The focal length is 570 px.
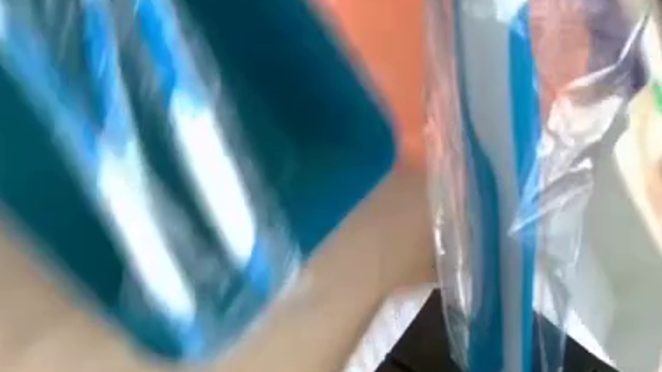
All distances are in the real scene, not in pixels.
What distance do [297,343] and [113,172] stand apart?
0.125 metres

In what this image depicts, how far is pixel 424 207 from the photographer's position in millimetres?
325

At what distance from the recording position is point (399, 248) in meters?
0.311

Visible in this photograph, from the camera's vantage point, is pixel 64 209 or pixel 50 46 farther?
pixel 64 209

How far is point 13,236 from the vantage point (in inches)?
8.47

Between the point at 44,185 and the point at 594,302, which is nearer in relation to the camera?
the point at 44,185

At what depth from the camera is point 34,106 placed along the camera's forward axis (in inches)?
7.49

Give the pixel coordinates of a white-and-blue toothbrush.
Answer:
[485, 153]

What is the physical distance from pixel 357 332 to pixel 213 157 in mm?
137

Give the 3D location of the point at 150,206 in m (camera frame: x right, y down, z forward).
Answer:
(-0.055, 0.007, 0.186)

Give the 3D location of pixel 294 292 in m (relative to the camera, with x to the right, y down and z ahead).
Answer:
(-0.016, 0.050, 0.273)

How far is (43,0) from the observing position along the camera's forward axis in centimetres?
20.9

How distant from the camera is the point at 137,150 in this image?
194 mm

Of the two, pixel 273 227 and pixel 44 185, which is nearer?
pixel 273 227

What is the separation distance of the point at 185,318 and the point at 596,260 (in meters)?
0.349

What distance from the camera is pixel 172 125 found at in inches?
7.70

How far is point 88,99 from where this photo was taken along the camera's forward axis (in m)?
0.196

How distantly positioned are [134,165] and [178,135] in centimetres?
1.6
